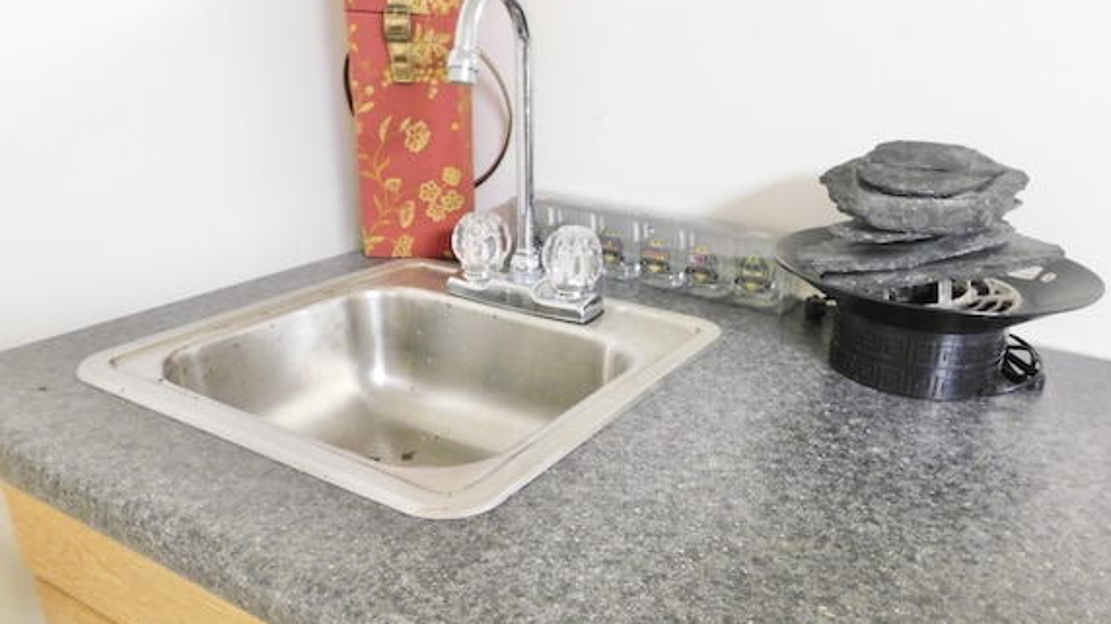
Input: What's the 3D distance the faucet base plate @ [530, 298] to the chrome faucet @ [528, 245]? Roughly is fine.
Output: 5 centimetres
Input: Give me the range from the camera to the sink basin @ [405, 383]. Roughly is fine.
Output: 89 centimetres
